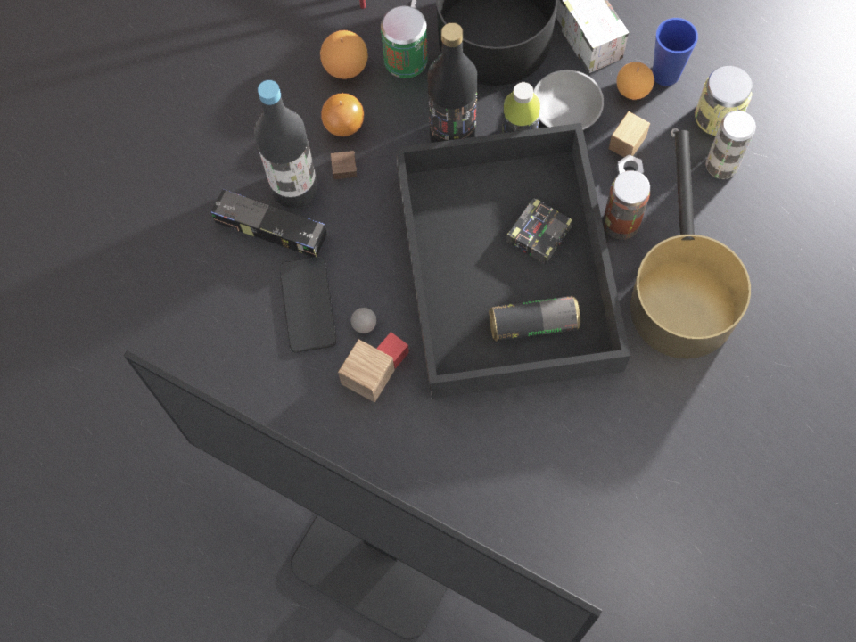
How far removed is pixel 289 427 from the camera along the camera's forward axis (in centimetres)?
189.0

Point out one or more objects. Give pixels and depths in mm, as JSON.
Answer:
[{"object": "box", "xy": [269, 223], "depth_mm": 1971}, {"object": "can", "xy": [534, 318], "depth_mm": 1887}]

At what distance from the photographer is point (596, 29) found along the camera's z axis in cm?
204.3

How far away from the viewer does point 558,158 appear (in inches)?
80.43

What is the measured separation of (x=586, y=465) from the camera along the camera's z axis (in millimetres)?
1858

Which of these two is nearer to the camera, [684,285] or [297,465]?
[297,465]

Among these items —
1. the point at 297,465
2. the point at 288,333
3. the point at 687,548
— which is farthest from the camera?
the point at 288,333

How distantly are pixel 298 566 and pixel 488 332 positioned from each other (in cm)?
46.2

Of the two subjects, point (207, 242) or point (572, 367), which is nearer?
point (572, 367)

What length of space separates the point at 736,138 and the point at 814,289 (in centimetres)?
27.1

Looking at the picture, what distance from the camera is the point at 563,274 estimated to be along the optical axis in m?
1.97

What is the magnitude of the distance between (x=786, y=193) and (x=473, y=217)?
510 millimetres

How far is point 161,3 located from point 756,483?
1.29 metres

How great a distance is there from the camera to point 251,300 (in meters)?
1.97

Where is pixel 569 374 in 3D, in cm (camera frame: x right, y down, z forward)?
(21.4, 8.1, 188.1)

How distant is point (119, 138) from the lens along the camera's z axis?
2078 mm

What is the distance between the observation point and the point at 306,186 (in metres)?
1.98

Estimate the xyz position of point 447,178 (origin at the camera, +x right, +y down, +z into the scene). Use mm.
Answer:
(31, -233, 2034)
